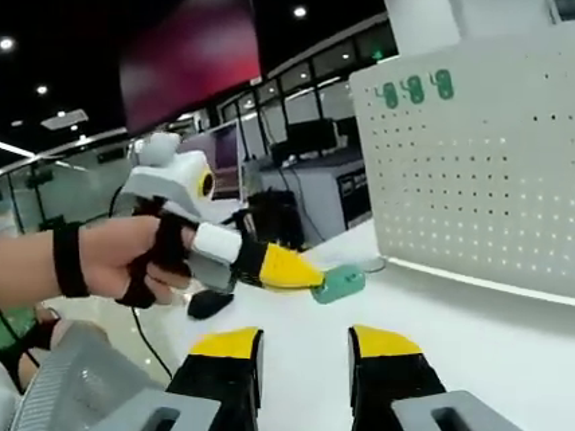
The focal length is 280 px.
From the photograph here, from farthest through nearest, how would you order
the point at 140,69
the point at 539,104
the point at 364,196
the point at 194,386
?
the point at 364,196
the point at 140,69
the point at 539,104
the point at 194,386

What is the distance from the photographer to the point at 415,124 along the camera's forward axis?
1.289 feet

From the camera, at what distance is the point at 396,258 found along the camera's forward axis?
525mm

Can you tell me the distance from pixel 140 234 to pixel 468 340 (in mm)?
377

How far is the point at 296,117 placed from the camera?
189.59 inches

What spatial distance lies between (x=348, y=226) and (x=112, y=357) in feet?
7.665

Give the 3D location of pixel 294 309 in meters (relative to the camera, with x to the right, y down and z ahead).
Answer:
(0.011, 0.160, 0.464)

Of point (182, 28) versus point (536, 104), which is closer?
point (536, 104)

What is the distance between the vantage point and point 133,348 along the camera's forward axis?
16.60 inches

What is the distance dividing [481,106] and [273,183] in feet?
9.018

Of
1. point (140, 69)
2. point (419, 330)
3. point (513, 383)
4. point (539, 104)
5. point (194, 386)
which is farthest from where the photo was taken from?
point (140, 69)

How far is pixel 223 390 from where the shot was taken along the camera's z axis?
0.069 meters

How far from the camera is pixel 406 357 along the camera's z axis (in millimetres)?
79

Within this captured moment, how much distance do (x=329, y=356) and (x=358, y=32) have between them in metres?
4.272

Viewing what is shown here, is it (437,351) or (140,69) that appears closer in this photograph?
(437,351)

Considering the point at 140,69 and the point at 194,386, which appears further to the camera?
the point at 140,69

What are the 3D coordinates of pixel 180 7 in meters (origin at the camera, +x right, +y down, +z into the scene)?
(-0.325, -0.595, 0.618)

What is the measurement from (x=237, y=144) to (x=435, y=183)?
1.794 ft

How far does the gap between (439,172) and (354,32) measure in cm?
406.7

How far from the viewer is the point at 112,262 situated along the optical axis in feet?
0.635

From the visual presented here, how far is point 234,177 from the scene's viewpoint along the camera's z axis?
2.600 feet

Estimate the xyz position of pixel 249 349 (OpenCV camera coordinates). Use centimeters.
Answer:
(-1.4, 4.7, 9.1)

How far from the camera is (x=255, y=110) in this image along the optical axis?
5060 mm
